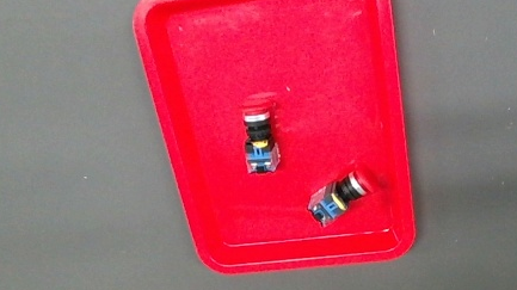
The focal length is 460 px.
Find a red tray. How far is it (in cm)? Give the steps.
Pixel: (301, 34)
Opposite edges: (165, 141), (400, 102)
Size in pixels = √((400 − 165)² + (141 − 102)²) = 238 px
True size ≈ 26.7 cm
Distance = focal length × true size ÷ size in pixels = 460 × 26.7 ÷ 238 = 51.6 cm
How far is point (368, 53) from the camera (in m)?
0.493
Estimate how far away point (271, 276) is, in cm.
60.1
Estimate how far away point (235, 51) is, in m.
0.505
